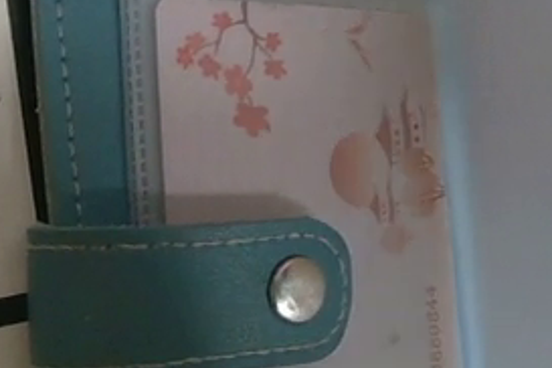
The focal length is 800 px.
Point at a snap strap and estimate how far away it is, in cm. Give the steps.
Pixel: (162, 302)
Opposite edges: (28, 308), (350, 299)
Size in pixels = √((350 − 28)² + (308 − 299)²) = 322 px
True size ≈ 4.7 cm
Depth = focal length × true size ÷ size in pixels = 800 × 4.7 ÷ 322 = 11.7 cm
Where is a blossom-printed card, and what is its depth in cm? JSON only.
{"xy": [284, 110], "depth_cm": 12.9}
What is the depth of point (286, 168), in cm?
12.7
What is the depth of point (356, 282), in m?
0.131
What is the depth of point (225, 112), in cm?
12.4
